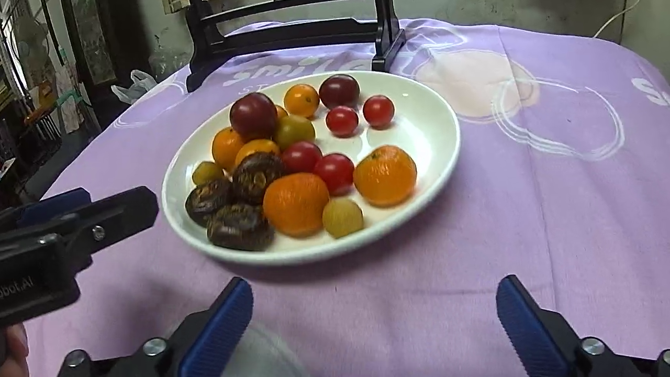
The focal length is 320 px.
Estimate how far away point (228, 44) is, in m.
0.497
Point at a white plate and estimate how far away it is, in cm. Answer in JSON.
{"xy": [424, 128], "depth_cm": 28.4}
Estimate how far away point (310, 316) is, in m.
0.180
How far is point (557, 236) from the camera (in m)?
0.197
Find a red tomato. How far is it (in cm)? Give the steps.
Pixel: (334, 168)
Edges: (324, 156), (350, 189)
Size in the image = sqrt((350 - 324)**2 + (189 - 156)**2) = 42 px
Real size ~ 3.1 cm
Distance from the camera = focal length * real size / size in the image = 320 * 3.1 / 42 = 23.6 cm
